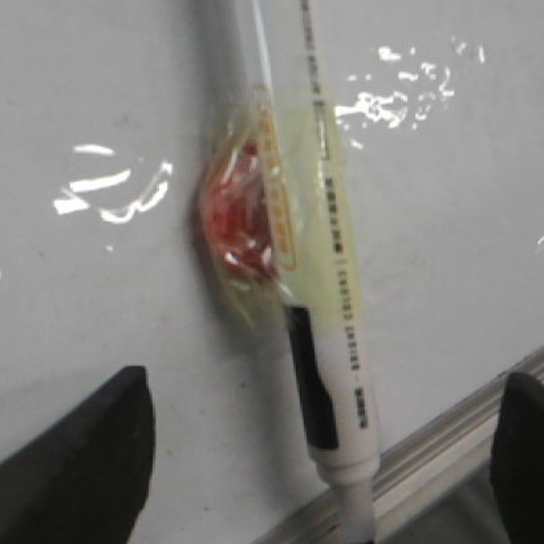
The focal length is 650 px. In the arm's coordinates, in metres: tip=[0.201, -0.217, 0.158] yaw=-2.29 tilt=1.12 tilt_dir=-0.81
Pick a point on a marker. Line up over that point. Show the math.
Marker: at (292, 117)
Where the gripper would land: (308, 456)
Error right in the image ≈ -0.013 m
Error up in the image ≈ 0.044 m
Image right, in the arm's axes = (cos(yaw), sin(yaw)) = (cos(-2.29), sin(-2.29)) = (-0.659, -0.752)
Image up, in the arm's axes = (-sin(yaw), cos(yaw)) = (0.752, -0.659)
Move = error right × image right + error up × image up = -0.013 × (-0.659, -0.752) + 0.044 × (0.752, -0.659) = (0.042, -0.019) m
New position = tip + move = (0.201, -0.217) + (0.042, -0.019) = (0.243, -0.236) m
Distance to move = √(0.042² + (-0.019)²) = 0.046 m
Lined up before moving (within 0.02 m)? 0.046 ≥ 0.02, so no
